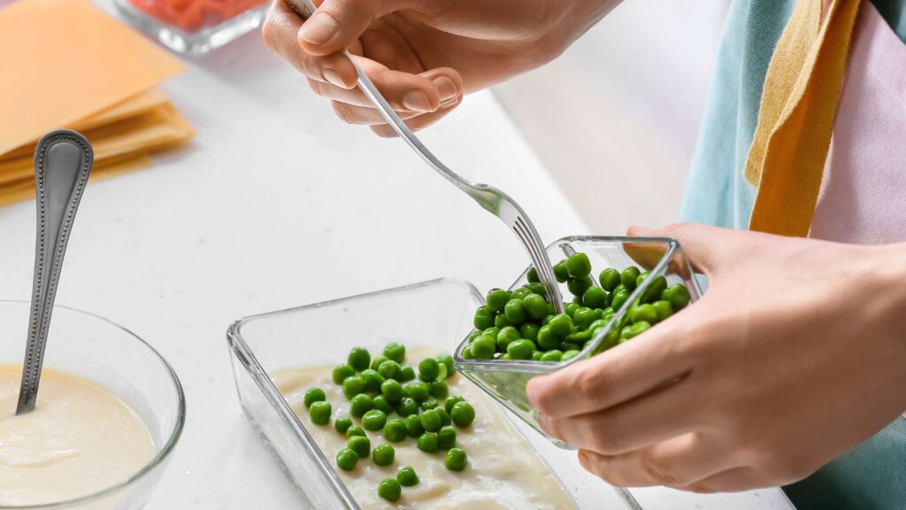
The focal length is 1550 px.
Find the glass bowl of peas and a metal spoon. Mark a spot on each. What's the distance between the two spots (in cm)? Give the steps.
Glass bowl of peas: at (587, 321), depth ≈ 71.6 cm
Metal spoon: at (50, 239), depth ≈ 69.4 cm
Offset across the image ≈ 24.5 cm
Depth offset = 71.6 - 69.4 = 2.2 cm
Straight-line distance = √(offset across the image² + depth offset²) = √(24.5² + 2.2²) = 24.6 cm
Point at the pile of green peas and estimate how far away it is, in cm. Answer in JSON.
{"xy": [579, 320], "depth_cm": 71.9}
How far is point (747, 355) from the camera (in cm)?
64.0
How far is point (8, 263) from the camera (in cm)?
92.5
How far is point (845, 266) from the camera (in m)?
0.66
